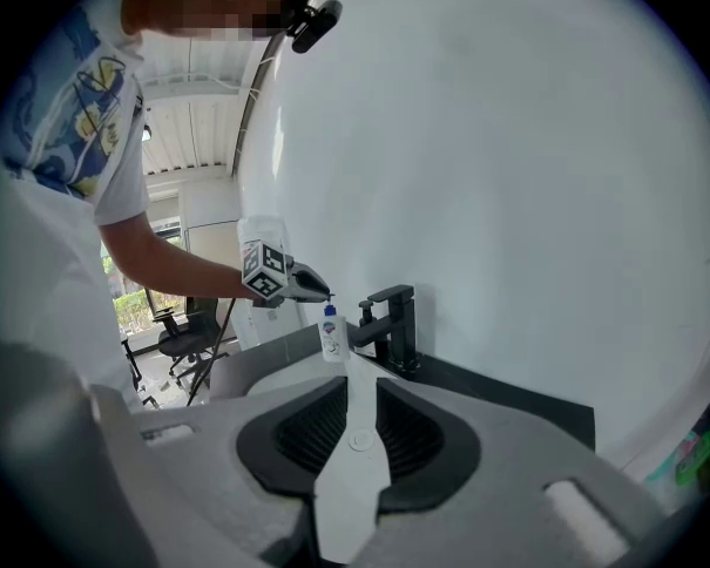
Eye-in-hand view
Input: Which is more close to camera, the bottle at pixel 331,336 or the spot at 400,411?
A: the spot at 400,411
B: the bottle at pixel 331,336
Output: A: the spot at 400,411
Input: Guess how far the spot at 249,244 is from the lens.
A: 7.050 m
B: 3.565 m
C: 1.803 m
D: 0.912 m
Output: D: 0.912 m
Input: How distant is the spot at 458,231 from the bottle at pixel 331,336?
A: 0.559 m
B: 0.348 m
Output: B: 0.348 m
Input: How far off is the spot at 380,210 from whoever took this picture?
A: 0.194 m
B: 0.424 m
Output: B: 0.424 m
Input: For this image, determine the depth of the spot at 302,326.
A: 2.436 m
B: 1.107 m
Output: B: 1.107 m
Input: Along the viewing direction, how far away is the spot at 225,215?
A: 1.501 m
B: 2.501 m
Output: B: 2.501 m
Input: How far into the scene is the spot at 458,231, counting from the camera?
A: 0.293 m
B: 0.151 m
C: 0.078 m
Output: A: 0.293 m
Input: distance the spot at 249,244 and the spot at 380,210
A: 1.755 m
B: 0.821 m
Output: B: 0.821 m
